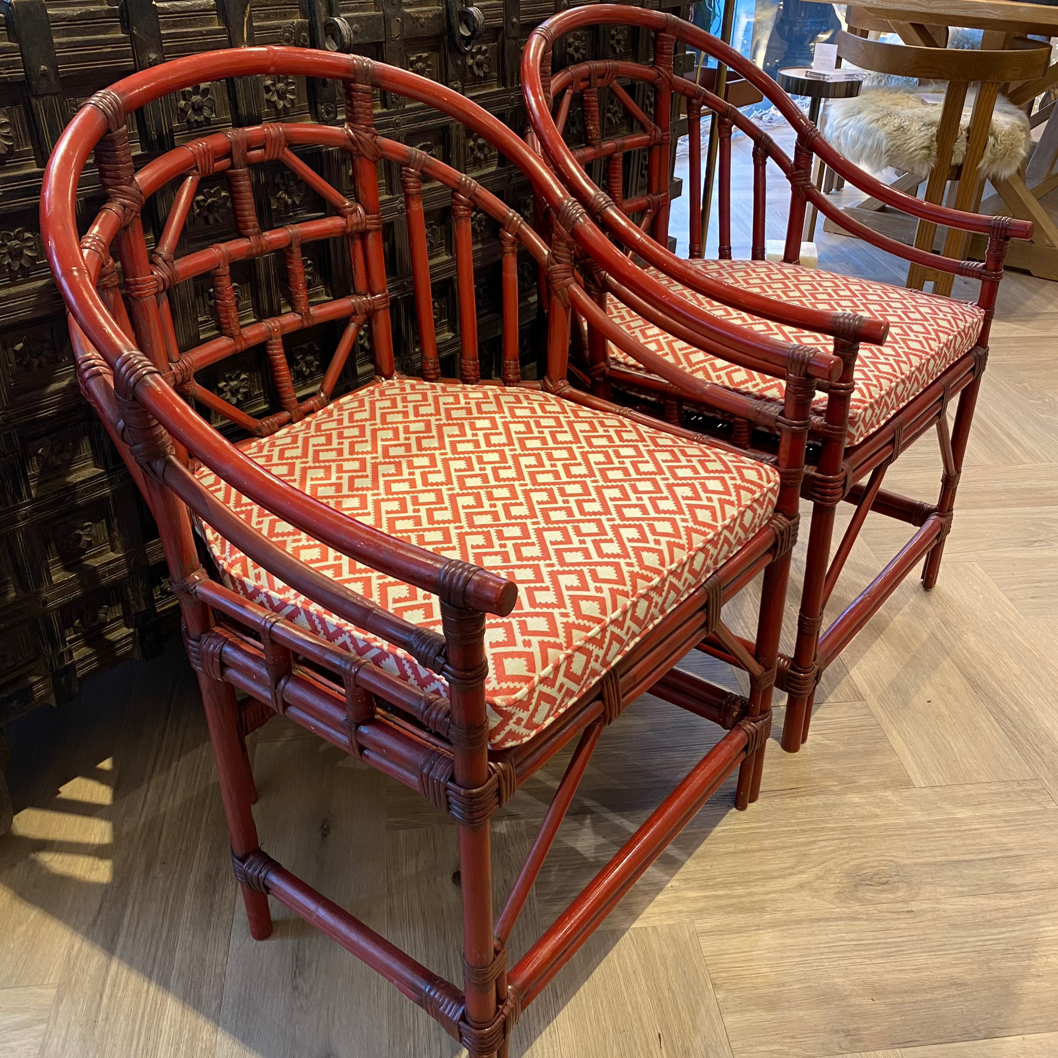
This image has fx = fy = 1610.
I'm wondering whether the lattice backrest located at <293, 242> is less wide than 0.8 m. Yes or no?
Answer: yes
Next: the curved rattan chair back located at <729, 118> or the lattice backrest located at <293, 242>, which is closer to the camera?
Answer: lattice backrest
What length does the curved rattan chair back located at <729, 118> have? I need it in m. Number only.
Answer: 0.64
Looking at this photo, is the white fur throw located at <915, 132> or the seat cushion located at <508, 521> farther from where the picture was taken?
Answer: white fur throw
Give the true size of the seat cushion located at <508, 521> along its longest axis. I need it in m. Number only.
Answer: 0.52
